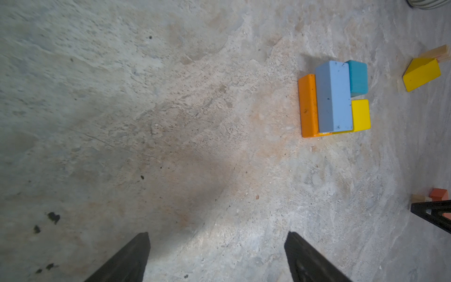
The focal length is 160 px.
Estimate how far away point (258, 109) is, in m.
0.147
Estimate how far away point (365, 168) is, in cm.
21.7
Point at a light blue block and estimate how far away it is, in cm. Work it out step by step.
Position in the image: (332, 72)
Opposite edges: (317, 97), (350, 95)
Apparent span = √((350 − 317)² + (97 − 95)²) = 33 px
True span ≈ 3.2 cm
Depth = focal length × true span ÷ apparent span = 160 × 3.2 ÷ 33 = 15.5 cm
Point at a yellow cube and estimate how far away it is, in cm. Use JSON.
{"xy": [360, 105], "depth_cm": 16.2}
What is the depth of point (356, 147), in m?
0.209
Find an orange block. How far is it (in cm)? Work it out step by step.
Position in the image: (306, 82)
Opposite edges: (300, 78), (317, 136)
Apparent span = √((317 − 300)² + (136 − 78)²) = 60 px
True span ≈ 5.9 cm
Depth = focal length × true span ÷ apparent span = 160 × 5.9 ÷ 60 = 15.7 cm
